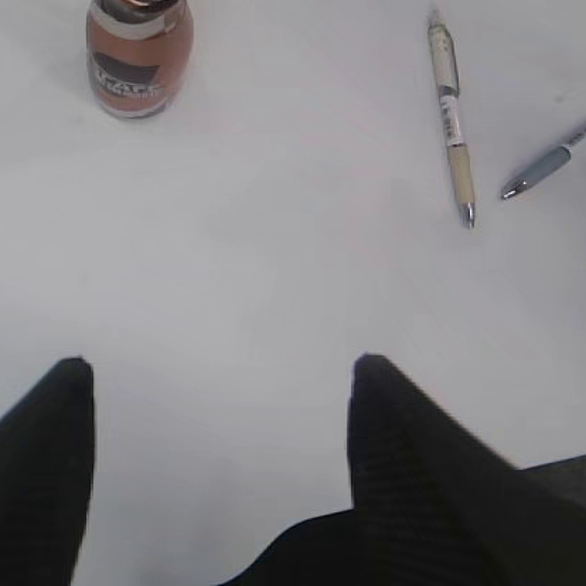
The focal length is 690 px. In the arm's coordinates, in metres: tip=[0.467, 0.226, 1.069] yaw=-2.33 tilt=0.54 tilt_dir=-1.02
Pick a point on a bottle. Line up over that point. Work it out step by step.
Bottle: pixel (139, 19)
Spot straight below the gripper: (138, 350)
Offset right in the picture ~ -0.009 m
Offset up in the picture ~ 0.154 m
Picture right, in the arm's axes = (cos(yaw), sin(yaw)) = (cos(-2.33), sin(-2.33)) = (-0.688, -0.725)
Picture up, in the arm's axes = (-sin(yaw), cos(yaw)) = (0.725, -0.688)
Move = offset right * picture right + offset up * picture up = -0.009 * (-0.688, -0.725) + 0.154 * (0.725, -0.688) = (0.118, -0.099) m
Goal = tip + move = (0.467, 0.226) + (0.118, -0.099) = (0.585, 0.127) m
Length of the move = sqrt(0.118**2 + (-0.099)**2) = 0.154 m
Lined up before the move (within 0.02 m)? 0.154 >= 0.02, so no
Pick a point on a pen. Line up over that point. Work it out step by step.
Pen: pixel (440, 40)
Spot straight below the gripper: (138, 350)
Offset right in the picture ~ 0.199 m
Offset up in the picture ~ 0.209 m
Picture right, in the arm's axes = (cos(yaw), sin(yaw)) = (cos(-2.33), sin(-2.33)) = (-0.688, -0.725)
Picture up, in the arm's axes = (-sin(yaw), cos(yaw)) = (0.725, -0.688)
Move = offset right * picture right + offset up * picture up = 0.199 * (-0.688, -0.725) + 0.209 * (0.725, -0.688) = (0.015, -0.288) m
Goal = tip + move = (0.467, 0.226) + (0.015, -0.288) = (0.482, -0.062) m
Length of the move = sqrt(0.015**2 + (-0.288)**2) = 0.288 m
Lined up before the move (within 0.02 m)? 0.288 >= 0.02, so no
